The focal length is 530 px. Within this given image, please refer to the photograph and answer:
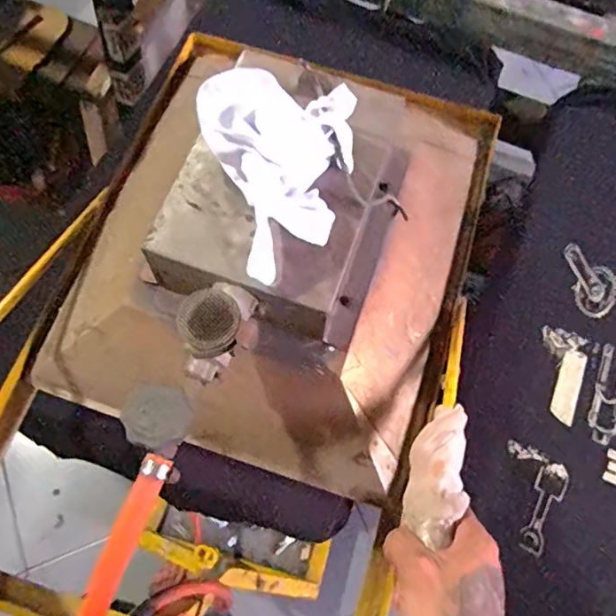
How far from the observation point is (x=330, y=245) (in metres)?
0.395

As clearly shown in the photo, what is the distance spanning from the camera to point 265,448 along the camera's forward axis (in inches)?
18.73

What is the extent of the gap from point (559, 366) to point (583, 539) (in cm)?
17.0

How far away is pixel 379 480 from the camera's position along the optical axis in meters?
0.459

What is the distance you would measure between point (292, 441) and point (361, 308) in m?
0.131

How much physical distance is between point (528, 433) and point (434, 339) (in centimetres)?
14.6

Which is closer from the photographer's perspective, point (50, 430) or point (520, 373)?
point (50, 430)

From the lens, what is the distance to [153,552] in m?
1.155

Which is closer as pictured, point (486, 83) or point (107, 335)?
point (107, 335)

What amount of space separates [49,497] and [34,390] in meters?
0.921

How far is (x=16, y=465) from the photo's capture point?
120.7 cm

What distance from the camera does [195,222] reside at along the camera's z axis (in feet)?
1.322

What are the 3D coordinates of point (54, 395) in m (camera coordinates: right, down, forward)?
(-0.231, 0.080, 0.484)

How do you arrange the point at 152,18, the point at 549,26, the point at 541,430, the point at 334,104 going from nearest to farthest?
the point at 334,104
the point at 541,430
the point at 549,26
the point at 152,18

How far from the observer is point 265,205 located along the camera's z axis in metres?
0.390

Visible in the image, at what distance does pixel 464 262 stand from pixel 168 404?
1.061 feet

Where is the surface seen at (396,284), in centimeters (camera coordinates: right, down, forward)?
(8.1, -2.2, 49.1)

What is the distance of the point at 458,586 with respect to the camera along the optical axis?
0.327m

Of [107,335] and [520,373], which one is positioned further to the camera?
[520,373]

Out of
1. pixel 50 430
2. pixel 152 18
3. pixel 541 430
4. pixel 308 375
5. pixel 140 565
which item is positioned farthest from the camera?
pixel 140 565

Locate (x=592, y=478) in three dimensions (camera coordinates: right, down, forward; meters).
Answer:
(0.283, 0.169, 0.531)

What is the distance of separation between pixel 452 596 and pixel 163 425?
0.279 meters

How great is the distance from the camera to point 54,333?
48.6 cm
